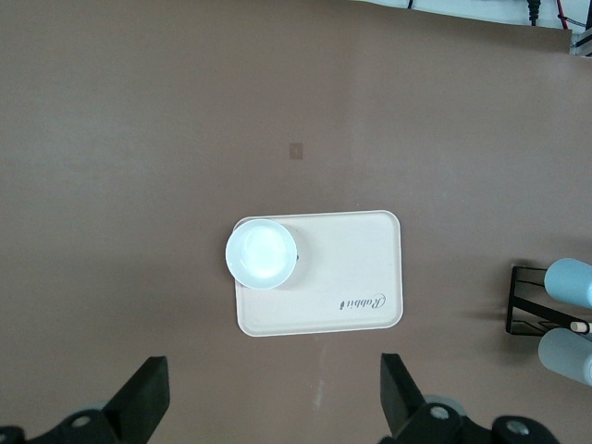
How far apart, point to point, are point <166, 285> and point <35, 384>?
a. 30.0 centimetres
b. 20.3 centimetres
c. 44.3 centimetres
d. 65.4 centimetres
a
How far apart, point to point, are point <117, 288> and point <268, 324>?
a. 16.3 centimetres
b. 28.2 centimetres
b
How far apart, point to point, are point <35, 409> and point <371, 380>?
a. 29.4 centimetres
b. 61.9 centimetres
b
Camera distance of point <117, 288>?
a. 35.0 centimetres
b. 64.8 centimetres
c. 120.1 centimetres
b
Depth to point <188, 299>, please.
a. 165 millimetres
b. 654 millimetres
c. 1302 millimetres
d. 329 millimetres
b
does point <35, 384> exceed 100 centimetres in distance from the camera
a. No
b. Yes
a
